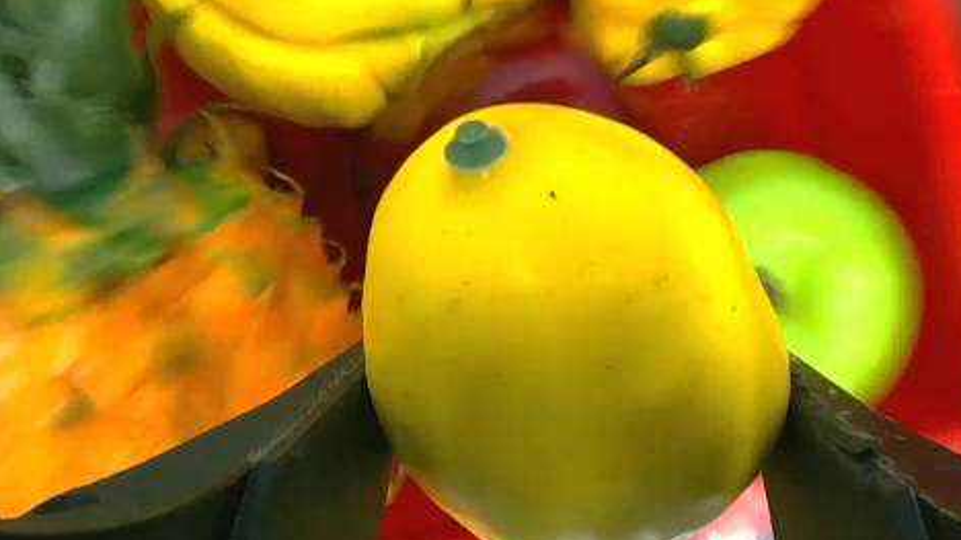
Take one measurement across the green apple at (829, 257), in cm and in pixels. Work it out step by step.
Physical size ≈ 7.0 cm
Endpoints: (777, 151), (893, 384)
Size in pixels = √((893 - 777)² + (384 - 151)²) = 260 px
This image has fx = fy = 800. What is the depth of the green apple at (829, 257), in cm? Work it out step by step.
Distance from the camera = focal length · physical size / size in pixels = 800 · 7.0 / 260 = 21.5 cm
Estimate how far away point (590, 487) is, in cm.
11.1
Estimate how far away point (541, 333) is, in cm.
10.4
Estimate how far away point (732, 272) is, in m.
0.114
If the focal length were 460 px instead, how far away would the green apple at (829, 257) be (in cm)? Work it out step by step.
Distance from the camera = focal length · physical size / size in pixels = 460 · 7.0 / 260 = 12.4 cm
